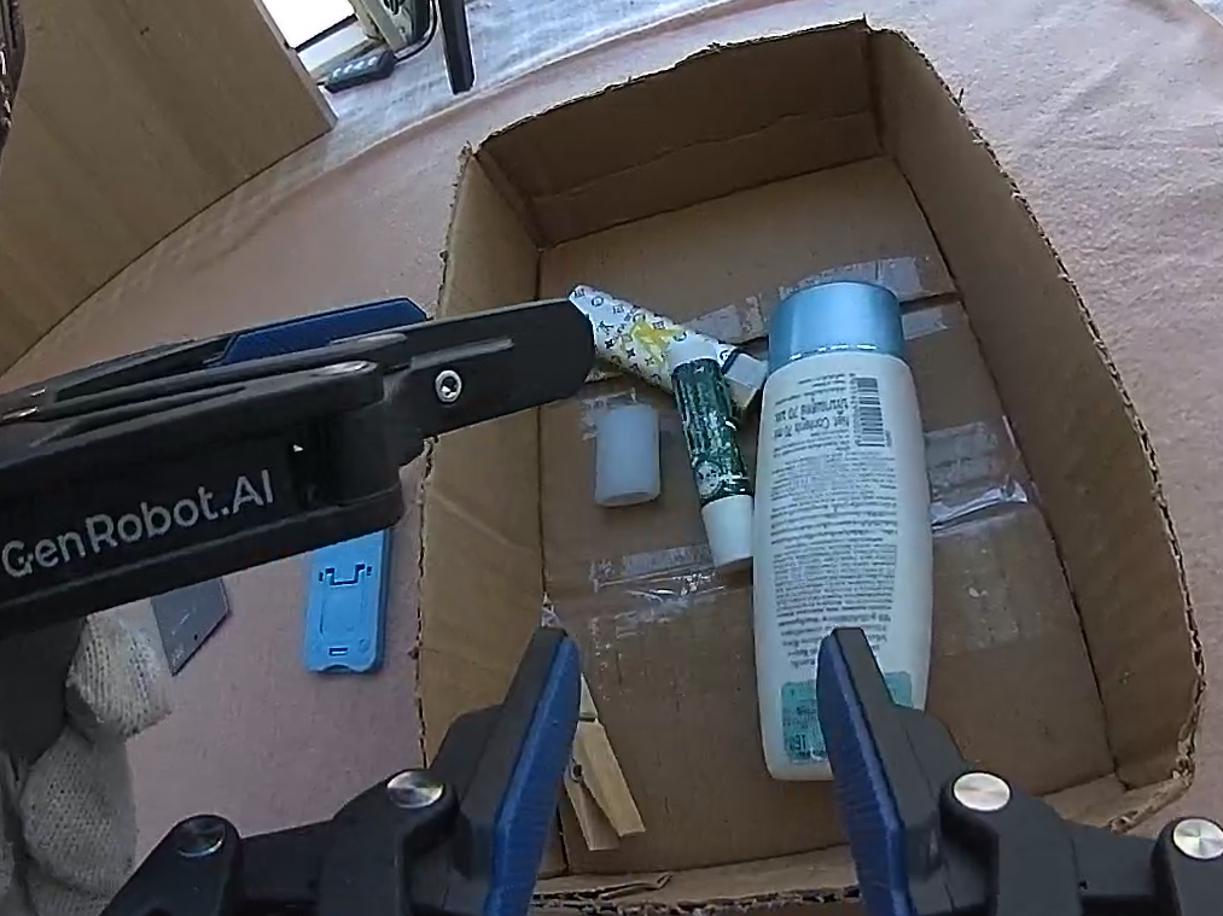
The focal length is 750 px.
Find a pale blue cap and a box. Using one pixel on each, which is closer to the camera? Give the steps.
Pale blue cap: pixel (849, 314), depth ≈ 21.4 cm
Box: pixel (702, 188), depth ≈ 28.7 cm
Depths: 21.4 < 28.7
Closer: pale blue cap
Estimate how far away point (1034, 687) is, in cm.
17.7
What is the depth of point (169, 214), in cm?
46.0
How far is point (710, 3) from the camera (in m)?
0.385
